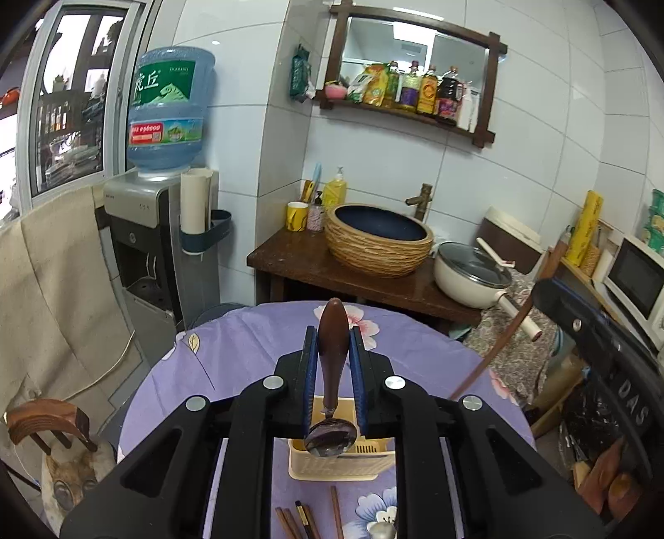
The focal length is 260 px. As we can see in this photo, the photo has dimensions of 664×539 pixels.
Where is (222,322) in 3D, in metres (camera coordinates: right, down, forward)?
(-0.241, 0.120, 0.516)

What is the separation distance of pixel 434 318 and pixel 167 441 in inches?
33.18

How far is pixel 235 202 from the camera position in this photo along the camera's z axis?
801 millimetres

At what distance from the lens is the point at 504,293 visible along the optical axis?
0.65m

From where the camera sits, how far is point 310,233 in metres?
1.05

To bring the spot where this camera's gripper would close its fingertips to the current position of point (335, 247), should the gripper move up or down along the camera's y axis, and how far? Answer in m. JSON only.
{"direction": "up", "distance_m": 0.102}

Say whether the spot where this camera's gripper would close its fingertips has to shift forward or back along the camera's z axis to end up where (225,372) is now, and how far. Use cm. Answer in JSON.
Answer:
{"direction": "forward", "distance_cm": 28.2}

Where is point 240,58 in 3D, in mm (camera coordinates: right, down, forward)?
(-288, -661, 563)

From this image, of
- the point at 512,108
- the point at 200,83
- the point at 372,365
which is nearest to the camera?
the point at 372,365

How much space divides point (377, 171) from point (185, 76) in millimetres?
832

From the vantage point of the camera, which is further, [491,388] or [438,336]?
[438,336]

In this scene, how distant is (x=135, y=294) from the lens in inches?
29.19

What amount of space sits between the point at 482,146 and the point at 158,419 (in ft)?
4.28

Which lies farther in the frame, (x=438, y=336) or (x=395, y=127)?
(x=395, y=127)

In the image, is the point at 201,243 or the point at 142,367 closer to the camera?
the point at 201,243

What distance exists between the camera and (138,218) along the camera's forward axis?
0.56m

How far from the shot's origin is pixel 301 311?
600 millimetres

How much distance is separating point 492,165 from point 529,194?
23.9cm

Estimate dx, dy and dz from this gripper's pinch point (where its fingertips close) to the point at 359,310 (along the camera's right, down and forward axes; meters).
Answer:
(0.071, 0.075, 0.518)

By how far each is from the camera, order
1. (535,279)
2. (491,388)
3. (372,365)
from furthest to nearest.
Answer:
(535,279) > (491,388) > (372,365)

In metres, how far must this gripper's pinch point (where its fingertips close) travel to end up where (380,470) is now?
0.27

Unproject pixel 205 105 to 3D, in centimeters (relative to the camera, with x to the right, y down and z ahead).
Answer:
(-39.4, -50.9, 60.6)

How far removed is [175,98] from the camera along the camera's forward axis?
47.7 centimetres

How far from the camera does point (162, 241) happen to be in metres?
0.59

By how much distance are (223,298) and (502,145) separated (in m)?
1.39

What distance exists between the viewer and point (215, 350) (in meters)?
0.45

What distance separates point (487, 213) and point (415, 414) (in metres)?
1.08
